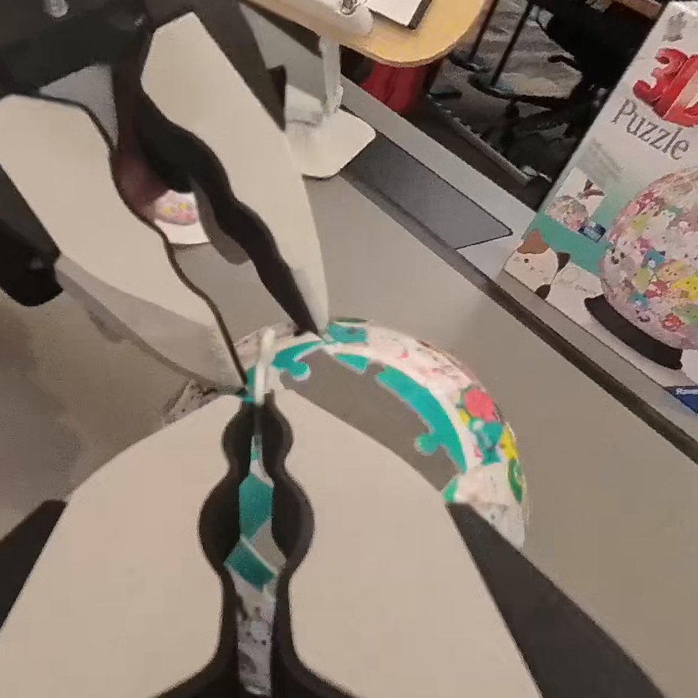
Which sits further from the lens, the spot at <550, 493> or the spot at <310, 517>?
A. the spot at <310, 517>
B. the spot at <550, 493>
B
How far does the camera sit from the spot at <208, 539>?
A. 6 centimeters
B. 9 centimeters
B
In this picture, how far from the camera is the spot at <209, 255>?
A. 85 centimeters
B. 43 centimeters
B
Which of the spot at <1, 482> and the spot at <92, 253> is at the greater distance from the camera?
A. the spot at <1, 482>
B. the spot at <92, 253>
A
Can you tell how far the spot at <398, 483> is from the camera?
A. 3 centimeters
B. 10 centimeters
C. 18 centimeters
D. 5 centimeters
B
